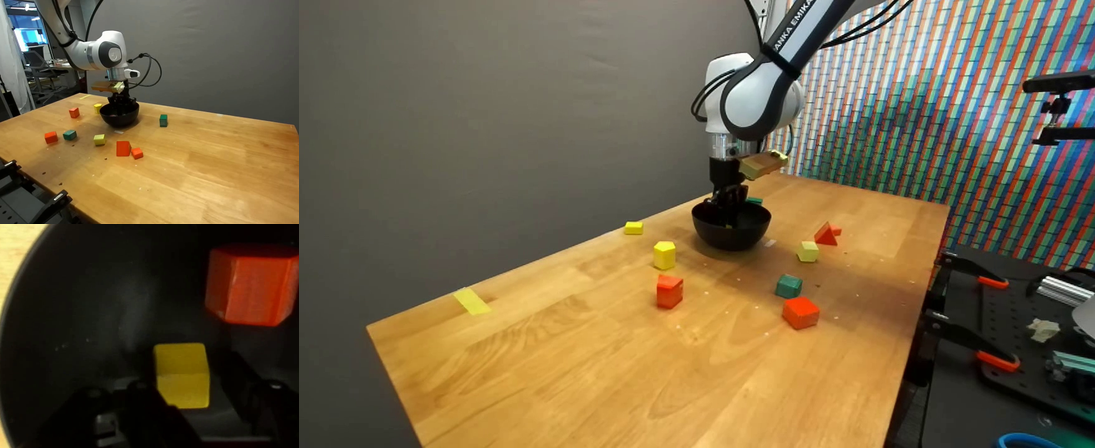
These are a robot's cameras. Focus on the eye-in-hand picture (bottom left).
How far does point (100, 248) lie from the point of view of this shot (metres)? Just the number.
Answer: 0.120
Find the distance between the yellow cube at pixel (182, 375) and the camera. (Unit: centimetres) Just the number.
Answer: 14.0
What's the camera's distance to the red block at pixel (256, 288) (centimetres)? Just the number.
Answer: 12.2
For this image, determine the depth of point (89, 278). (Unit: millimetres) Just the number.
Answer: 131
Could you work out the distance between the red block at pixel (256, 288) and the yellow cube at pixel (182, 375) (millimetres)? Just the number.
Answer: 49
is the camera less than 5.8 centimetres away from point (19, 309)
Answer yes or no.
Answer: no
